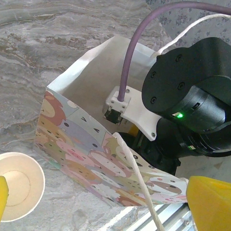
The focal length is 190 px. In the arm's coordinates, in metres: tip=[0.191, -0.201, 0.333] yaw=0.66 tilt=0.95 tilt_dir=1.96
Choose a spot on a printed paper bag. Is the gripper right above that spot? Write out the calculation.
Printed paper bag: pixel (77, 144)
Where the gripper would land: (39, 201)
Offset right in the image ≈ 0.022 m
Offset up in the image ≈ 0.061 m
Image right, in the arm's axes = (cos(yaw), sin(yaw)) = (cos(0.66), sin(0.66)) = (0.790, 0.613)
Image up, in the arm's axes = (-sin(yaw), cos(yaw)) = (-0.613, 0.790)
Move = offset right × image right + offset up × image up = 0.022 × (0.790, 0.613) + 0.061 × (-0.613, 0.790) = (-0.020, 0.062) m
New position = tip + move = (0.191, -0.201) + (-0.020, 0.062) = (0.171, -0.139) m
Distance to move = √((-0.020)² + 0.062²) = 0.065 m
Lined up (within 0.02 m)? 0.065 ≥ 0.02, so no
